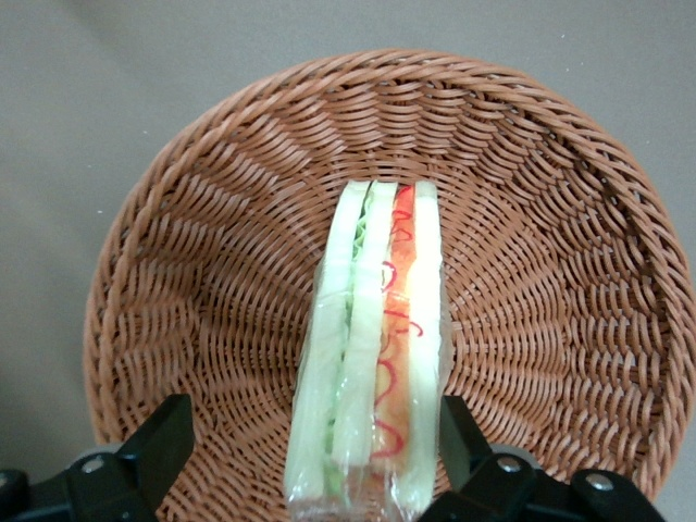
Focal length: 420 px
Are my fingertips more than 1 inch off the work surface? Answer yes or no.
yes
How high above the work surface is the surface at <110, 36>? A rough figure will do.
about 0 inches
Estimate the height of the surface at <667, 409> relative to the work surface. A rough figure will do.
about 2 inches
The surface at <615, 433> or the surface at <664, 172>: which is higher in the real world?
the surface at <615, 433>
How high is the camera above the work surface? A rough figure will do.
about 10 inches
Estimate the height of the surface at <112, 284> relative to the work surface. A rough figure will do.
about 2 inches
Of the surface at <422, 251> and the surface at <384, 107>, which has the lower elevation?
the surface at <384, 107>
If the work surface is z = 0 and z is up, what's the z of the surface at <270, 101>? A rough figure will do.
about 2 inches
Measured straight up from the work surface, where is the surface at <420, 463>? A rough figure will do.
about 5 inches
